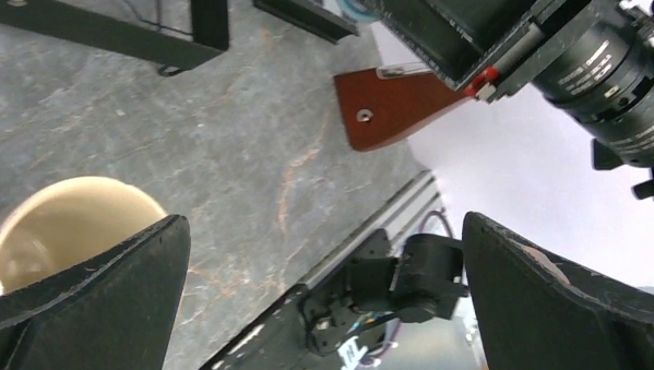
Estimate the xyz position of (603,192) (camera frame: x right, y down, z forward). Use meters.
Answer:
(0.407, 0.011, 0.690)

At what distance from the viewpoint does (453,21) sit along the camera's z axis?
0.240m

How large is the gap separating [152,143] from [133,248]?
313 millimetres

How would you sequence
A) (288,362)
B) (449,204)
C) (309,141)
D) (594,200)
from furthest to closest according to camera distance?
(449,204) > (594,200) > (309,141) > (288,362)

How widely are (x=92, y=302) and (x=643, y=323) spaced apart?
0.092 meters

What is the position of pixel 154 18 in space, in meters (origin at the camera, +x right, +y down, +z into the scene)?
(-0.157, -0.152, 0.424)

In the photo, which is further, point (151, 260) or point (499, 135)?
point (499, 135)

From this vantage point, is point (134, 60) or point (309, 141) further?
point (309, 141)

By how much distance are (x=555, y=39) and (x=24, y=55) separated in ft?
1.132

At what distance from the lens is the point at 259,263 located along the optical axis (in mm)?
481

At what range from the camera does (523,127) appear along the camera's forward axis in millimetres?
713

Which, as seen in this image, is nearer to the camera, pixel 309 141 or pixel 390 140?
pixel 309 141

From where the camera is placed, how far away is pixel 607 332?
0.236 feet

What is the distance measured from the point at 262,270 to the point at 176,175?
0.438 feet

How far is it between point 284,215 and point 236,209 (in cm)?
6.9

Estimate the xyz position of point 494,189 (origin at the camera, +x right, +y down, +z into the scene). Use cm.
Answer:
(27.5, 0.7, 77.5)

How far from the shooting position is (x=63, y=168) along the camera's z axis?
1.131ft

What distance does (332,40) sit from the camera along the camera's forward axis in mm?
635

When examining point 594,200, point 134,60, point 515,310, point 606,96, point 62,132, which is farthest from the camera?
point 594,200

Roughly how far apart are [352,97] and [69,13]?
381 mm

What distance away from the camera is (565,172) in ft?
2.320

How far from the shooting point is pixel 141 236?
0.123 meters

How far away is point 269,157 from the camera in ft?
1.687
